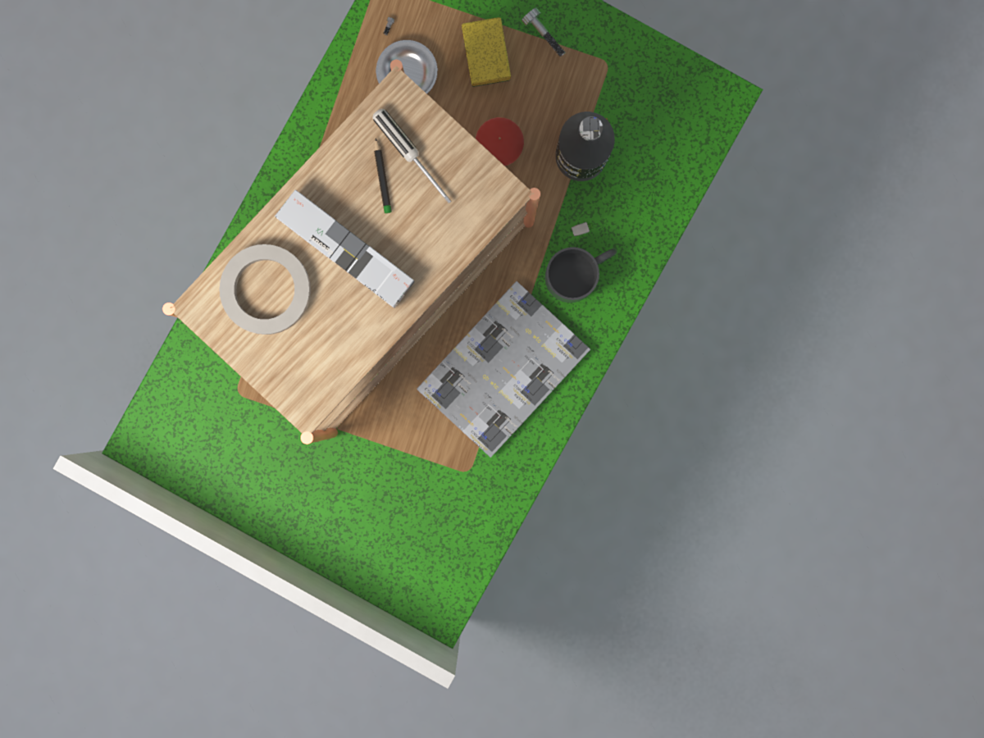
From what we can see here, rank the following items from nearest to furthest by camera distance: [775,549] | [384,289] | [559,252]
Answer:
[384,289] < [559,252] < [775,549]

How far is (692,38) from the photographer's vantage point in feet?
11.946

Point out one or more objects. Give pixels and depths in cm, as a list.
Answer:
- bottle [584,146]: 273.0 cm
- pencil [382,178]: 254.7 cm

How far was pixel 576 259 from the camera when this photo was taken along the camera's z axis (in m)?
2.958

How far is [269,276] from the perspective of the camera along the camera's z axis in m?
2.554

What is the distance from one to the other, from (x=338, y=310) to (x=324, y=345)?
0.157 ft

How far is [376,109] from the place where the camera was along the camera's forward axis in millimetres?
2558

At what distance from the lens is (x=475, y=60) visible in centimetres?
293.5

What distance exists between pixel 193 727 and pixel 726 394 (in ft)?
3.694

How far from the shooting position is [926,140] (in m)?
3.638

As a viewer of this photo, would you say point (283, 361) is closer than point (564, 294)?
Yes

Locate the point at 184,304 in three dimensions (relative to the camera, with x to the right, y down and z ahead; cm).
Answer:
(-38.8, -8.1, 255.4)

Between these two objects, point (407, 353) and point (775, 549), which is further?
point (775, 549)

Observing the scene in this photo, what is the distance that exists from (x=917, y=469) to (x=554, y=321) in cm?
99.8

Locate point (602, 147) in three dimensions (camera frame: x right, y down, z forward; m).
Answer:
(0.150, -0.301, 2.747)

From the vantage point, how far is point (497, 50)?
293.5 cm

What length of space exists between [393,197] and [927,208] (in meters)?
1.413

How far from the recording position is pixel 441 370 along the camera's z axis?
293.4 cm
